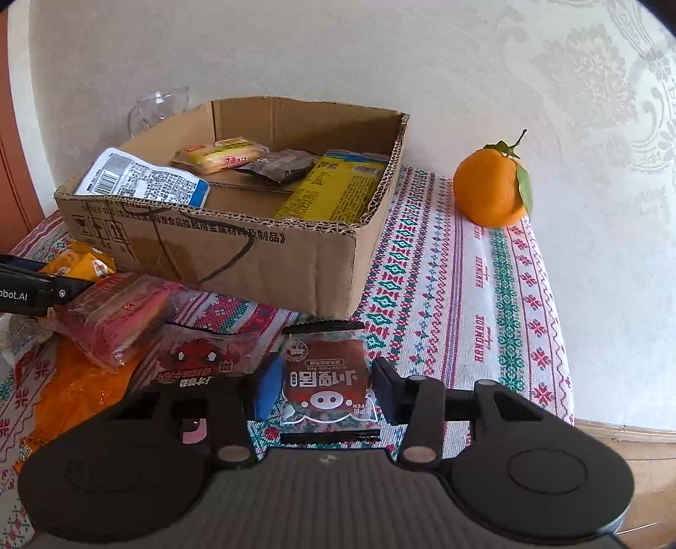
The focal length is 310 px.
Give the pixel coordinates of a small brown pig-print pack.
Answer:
(325, 376)

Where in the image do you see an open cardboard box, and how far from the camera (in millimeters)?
(271, 262), 159 millimeters

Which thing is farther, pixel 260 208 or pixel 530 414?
pixel 260 208

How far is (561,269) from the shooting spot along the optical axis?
383 mm

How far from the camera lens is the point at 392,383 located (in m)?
0.102

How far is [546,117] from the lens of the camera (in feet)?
0.873

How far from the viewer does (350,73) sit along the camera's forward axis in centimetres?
31.7

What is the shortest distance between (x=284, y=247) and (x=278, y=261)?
1.1 cm

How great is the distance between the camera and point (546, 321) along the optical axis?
20.2 centimetres

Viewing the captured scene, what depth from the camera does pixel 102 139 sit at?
49.0 centimetres

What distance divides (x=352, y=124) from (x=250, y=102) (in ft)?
0.435

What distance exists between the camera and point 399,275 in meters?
0.232

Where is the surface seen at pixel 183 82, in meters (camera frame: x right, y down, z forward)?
(-0.226, -0.323, 0.375)

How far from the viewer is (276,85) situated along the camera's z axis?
35.2 cm

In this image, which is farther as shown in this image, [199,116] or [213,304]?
[199,116]

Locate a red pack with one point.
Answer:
(114, 315)

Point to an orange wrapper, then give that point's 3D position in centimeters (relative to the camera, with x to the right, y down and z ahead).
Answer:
[80,384], at (-13.2, 5.1, 12.4)

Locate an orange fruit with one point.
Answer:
[492,190]

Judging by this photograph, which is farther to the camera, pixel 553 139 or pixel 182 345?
pixel 553 139

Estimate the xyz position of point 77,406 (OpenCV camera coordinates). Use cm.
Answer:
(-13.2, 6.1, 11.8)

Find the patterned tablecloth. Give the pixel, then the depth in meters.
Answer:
(465, 304), 0.213 meters

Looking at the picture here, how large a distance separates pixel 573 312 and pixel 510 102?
1.182 feet

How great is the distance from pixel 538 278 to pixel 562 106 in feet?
0.746
